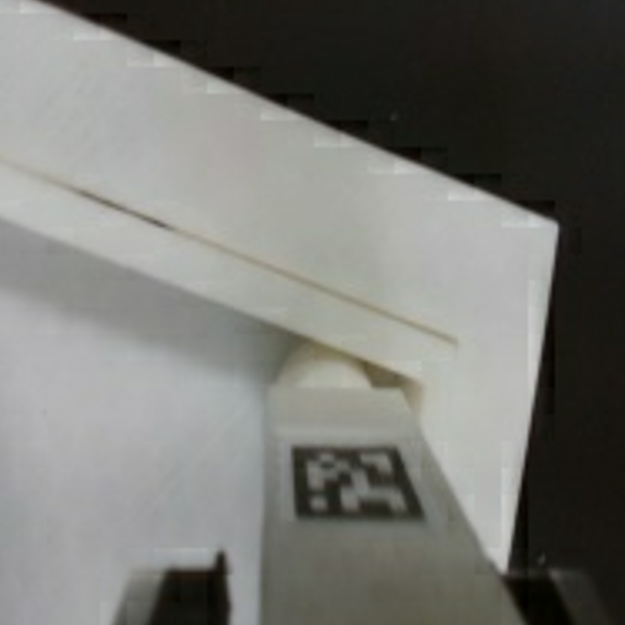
Question: Report the depth value at point [35, 616]. Round it.
Answer: 15 centimeters

Question: Which is at less depth: point [409, 155] or point [342, 155]?
Answer: Point [342, 155]

Question: What's the distance to point [359, 192] from the camera position? Round it.
Answer: 12 centimeters

